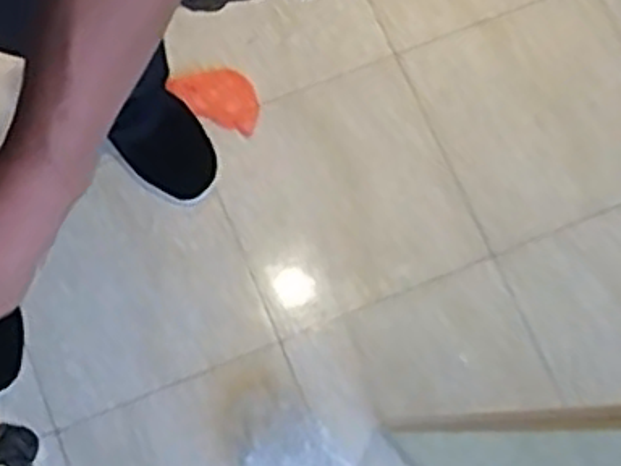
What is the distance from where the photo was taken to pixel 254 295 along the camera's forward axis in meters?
1.133

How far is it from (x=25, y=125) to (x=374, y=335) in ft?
2.700

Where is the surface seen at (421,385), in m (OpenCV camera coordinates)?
(0.126, 0.180, 1.118)

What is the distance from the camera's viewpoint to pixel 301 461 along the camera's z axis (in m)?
1.030

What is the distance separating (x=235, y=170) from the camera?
116.5 centimetres

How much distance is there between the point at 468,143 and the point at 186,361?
455 mm

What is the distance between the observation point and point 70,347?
1074 millimetres

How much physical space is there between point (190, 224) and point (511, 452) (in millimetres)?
462

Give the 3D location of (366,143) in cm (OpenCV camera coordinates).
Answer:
(6.9, -11.6, 119.5)

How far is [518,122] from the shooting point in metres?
1.221

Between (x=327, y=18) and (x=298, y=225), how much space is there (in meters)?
0.288

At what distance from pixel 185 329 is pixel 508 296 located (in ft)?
1.290

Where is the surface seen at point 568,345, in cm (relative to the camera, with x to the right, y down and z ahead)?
(29.7, 13.1, 114.0)

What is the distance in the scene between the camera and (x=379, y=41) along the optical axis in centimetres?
122.9

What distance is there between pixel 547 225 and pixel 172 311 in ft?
1.564

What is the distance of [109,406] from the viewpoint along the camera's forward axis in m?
1.066

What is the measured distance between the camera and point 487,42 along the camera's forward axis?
1.244 meters

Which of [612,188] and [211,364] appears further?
[612,188]

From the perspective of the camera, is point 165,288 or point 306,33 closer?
point 165,288

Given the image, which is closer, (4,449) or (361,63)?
(4,449)

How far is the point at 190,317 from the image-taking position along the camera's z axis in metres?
1.107
